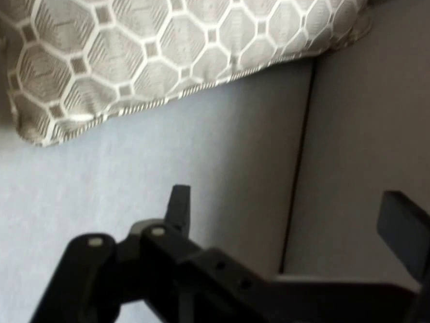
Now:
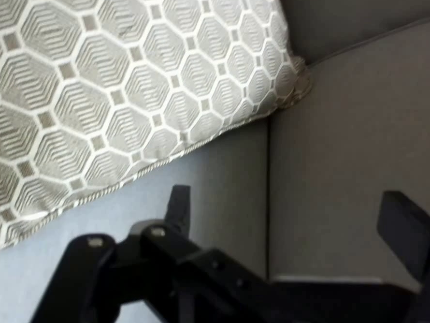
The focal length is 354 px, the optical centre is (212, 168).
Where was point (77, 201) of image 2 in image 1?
[122, 109]
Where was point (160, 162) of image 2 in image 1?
[206, 84]
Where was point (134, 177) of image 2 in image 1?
[179, 95]
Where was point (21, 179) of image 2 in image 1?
[73, 75]
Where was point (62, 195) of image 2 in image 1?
[110, 100]
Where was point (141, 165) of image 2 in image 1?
[188, 83]
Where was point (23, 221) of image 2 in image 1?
[70, 120]
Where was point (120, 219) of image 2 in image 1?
[156, 140]
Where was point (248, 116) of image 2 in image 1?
[300, 51]
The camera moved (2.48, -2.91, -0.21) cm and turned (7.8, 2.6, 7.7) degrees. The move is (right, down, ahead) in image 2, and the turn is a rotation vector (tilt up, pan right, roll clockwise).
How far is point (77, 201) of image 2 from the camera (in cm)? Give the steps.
In image 1: (122, 109)
Lens distortion: small
With the camera's turn undone = (122, 109) rotated by (-7.8, -2.6, -7.7) degrees = (102, 171)
Shift in y = 171 − 201 = -30 px
Pixels from centre = 171 − 168 = 3 px
Depth = (focal length × move down − pixels from centre × move ahead) ÷ shift = (354 × (-2.91) − 3 × (-0.21)) ÷ (-30) = (-1030.14 − (-0.63)) ÷ (-30) = -1029.51 ÷ (-30) = 34.3 cm
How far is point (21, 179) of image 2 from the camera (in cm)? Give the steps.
In image 1: (73, 75)
Lens distortion: small
With the camera's turn undone = (73, 75) rotated by (-7.8, -2.6, -7.7) degrees = (49, 144)
Shift in y = 144 − 179 = -35 px
Pixels from centre = 144 − 168 = -24 px
Depth = (focal length × move down − pixels from centre × move ahead) ÷ shift = (354 × (-2.91) − (-24) × (-0.21)) ÷ (-35) = (-1030.14 − 5.04) ÷ (-35) = -1035.18 ÷ (-35) = 29.6 cm
